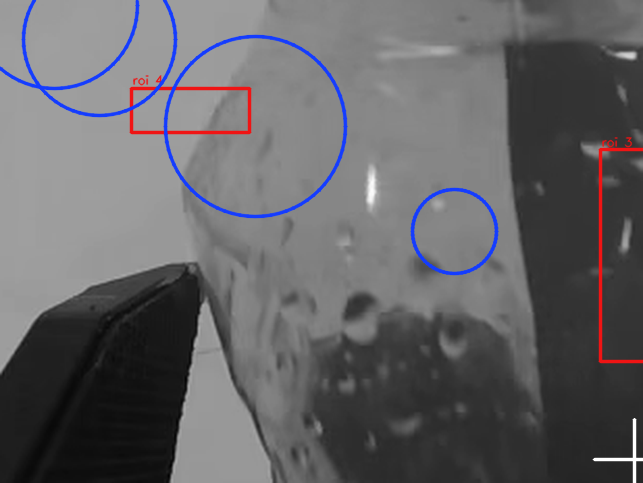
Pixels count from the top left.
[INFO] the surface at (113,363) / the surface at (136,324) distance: 0.7 cm
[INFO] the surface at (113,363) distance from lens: 7.6 cm
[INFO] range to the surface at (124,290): 8.9 cm
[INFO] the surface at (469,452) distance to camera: 9.4 cm
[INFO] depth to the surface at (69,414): 6.8 cm
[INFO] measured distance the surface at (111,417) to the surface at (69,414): 0.7 cm
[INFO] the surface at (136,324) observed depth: 8.2 cm
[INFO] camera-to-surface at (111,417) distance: 7.5 cm
